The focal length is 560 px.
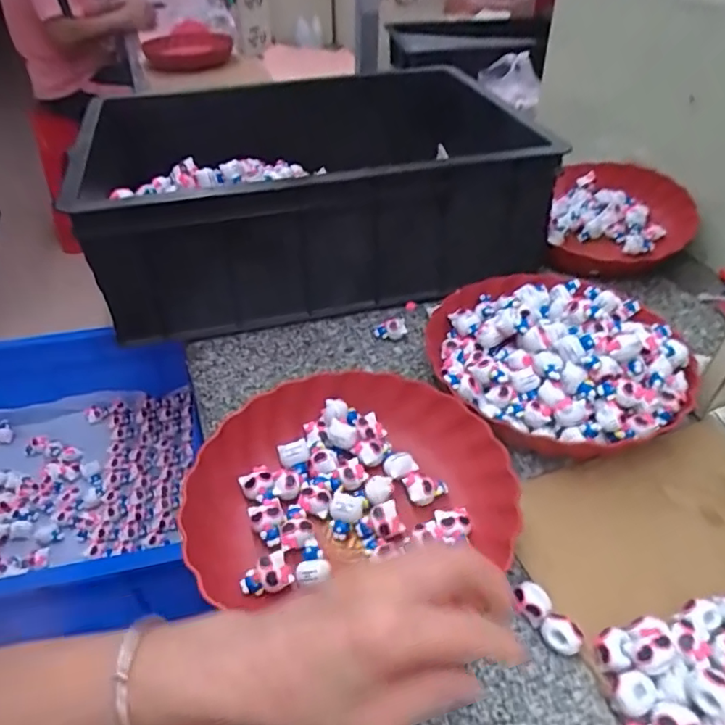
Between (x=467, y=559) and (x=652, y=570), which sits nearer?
(x=467, y=559)

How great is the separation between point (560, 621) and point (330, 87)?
28.75 inches

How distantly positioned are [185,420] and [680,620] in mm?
711

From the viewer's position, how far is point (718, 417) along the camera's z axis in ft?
1.662

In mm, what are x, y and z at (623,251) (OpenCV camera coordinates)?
(338, -143, 725)

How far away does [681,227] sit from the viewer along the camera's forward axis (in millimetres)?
728

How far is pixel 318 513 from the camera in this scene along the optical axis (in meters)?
0.443

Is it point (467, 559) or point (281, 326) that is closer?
point (467, 559)

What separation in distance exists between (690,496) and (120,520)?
2.132 feet

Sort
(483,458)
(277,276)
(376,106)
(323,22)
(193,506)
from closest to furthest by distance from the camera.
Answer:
1. (193,506)
2. (483,458)
3. (277,276)
4. (376,106)
5. (323,22)

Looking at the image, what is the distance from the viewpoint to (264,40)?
1480mm

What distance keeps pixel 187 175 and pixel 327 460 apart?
40.6cm

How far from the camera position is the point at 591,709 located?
0.349 metres

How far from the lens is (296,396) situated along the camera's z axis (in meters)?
0.505

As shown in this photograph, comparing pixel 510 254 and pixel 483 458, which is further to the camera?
pixel 510 254

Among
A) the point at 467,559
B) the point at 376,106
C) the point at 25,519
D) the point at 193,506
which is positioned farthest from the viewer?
the point at 376,106

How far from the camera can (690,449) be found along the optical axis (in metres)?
0.496

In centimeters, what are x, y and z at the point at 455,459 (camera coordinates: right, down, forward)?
(8.2, 8.5, 49.2)

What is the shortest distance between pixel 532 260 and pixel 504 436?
11.45 inches

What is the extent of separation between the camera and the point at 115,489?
0.770 meters

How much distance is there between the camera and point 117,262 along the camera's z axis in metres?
0.550

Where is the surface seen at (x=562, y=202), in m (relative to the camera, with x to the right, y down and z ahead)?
(0.285, -0.228, 0.799)

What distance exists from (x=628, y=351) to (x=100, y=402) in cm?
76.0
